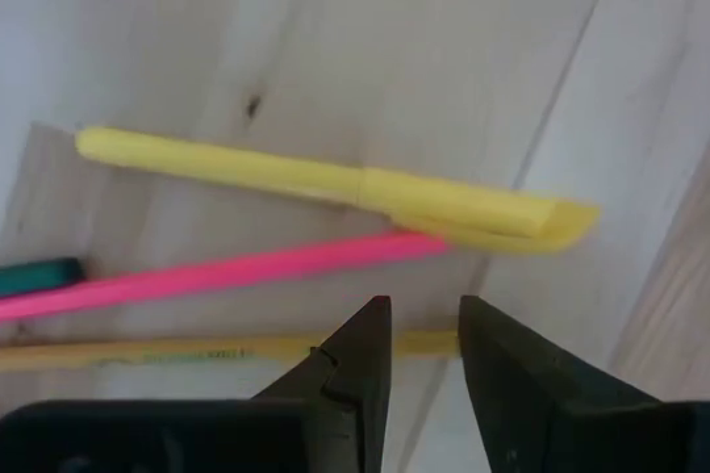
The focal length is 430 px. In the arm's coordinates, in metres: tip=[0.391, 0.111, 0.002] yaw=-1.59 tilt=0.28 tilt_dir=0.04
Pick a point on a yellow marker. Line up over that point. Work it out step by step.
Yellow marker: pixel (498, 221)
Going straight down, the gripper lands at: (422, 301)
Gap right in the picture ~ 0.020 m
Gap up in the picture ~ 0.023 m
Picture right, in the arm's axes = (cos(yaw), sin(yaw)) = (cos(-1.59), sin(-1.59)) = (-0.019, -1.000)
Picture up, in the arm's axes = (-sin(yaw), cos(yaw)) = (1.000, -0.019)
Move = gap right * picture right + gap up * picture up = 0.020 * (-0.019, -1.000) + 0.023 * (1.000, -0.019) = (0.023, -0.020) m
Goal = tip + move = (0.391, 0.111) + (0.023, -0.020) = (0.414, 0.091) m
Length of the move = sqrt(0.023**2 + (-0.020)**2) = 0.030 m
Already lined up (within 0.02 m)? 0.030 >= 0.02, so no
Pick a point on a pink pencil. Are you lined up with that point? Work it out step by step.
Pink pencil: pixel (247, 270)
Going straight down, the gripper lands at: (422, 301)
Gap right in the picture ~ -0.048 m
Gap up in the picture ~ 0.009 m
Picture right, in the arm's axes = (cos(yaw), sin(yaw)) = (cos(-1.59), sin(-1.59)) = (-0.019, -1.000)
Picture up, in the arm's axes = (-sin(yaw), cos(yaw)) = (1.000, -0.019)
Move = gap right * picture right + gap up * picture up = -0.048 * (-0.019, -1.000) + 0.009 * (1.000, -0.019) = (0.010, 0.048) m
Goal = tip + move = (0.391, 0.111) + (0.010, 0.048) = (0.401, 0.159) m
Length of the move = sqrt(0.010**2 + 0.048**2) = 0.049 m
Lined up (within 0.02 m)? 0.049 >= 0.02, so no
